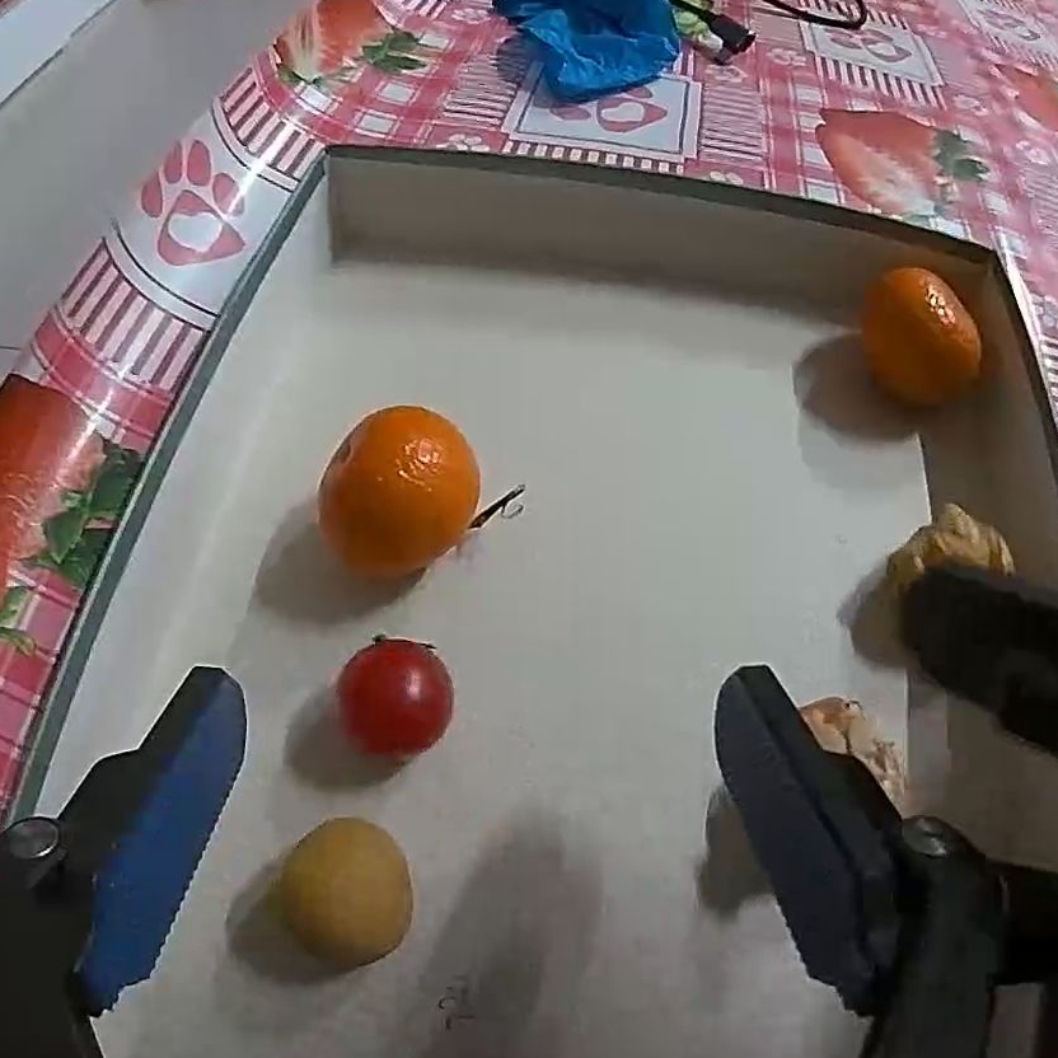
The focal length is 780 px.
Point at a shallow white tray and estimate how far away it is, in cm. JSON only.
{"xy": [626, 209], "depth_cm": 21.0}
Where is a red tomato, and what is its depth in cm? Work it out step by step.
Location: (393, 698)
Edges: (345, 737), (444, 663)
Apparent size = sqrt((444 - 345)^2 + (737 - 663)^2) = 124 px
True size: about 2.3 cm
Distance = focal length * true size / apparent size = 780 * 2.3 / 124 = 14.5 cm
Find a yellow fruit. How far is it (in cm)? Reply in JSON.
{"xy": [342, 885], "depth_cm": 11.7}
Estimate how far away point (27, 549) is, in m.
0.171
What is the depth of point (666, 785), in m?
0.146
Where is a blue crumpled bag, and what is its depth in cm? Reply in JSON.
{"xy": [588, 18], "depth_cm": 30.8}
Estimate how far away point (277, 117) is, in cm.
25.9
